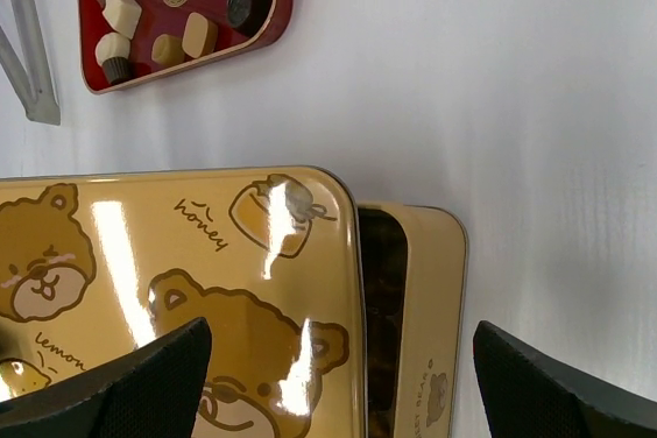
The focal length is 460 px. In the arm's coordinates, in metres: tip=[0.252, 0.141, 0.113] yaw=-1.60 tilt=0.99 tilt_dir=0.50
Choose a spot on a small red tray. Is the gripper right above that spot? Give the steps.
Small red tray: pixel (164, 23)
Going straight down, the gripper lands at: (404, 319)
Gap right in the image ≈ -0.238 m
Gap up in the image ≈ 0.198 m
Image right, in the arm's axes = (cos(yaw), sin(yaw)) = (cos(-1.60), sin(-1.60)) = (-0.029, -1.000)
Image up, in the arm's axes = (-sin(yaw), cos(yaw)) = (1.000, -0.029)
Move = gap right * image right + gap up * image up = -0.238 * (-0.029, -1.000) + 0.198 * (1.000, -0.029) = (0.205, 0.232) m
New position = tip + move = (0.252, 0.141) + (0.205, 0.232) = (0.457, 0.373) m
Distance to move = sqrt(0.205^2 + 0.232^2) = 0.310 m
Lined up (within 0.02 m)? 0.310 >= 0.02, so no
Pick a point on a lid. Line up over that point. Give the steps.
Lid: pixel (92, 265)
Going straight down, the gripper lands at: (404, 319)
Gap right in the image ≈ -0.095 m
Gap up in the image ≈ 0.020 m
Image right, in the arm's axes = (cos(yaw), sin(yaw)) = (cos(-1.60), sin(-1.60)) = (-0.029, -1.000)
Image up, in the arm's axes = (-sin(yaw), cos(yaw)) = (1.000, -0.029)
Move = gap right * image right + gap up * image up = -0.095 * (-0.029, -1.000) + 0.020 * (1.000, -0.029) = (0.023, 0.094) m
New position = tip + move = (0.252, 0.141) + (0.023, 0.094) = (0.275, 0.235) m
Distance to move = sqrt(0.023^2 + 0.094^2) = 0.097 m
Lined up to begin with (within 0.02 m)? 0.097 >= 0.02, so no
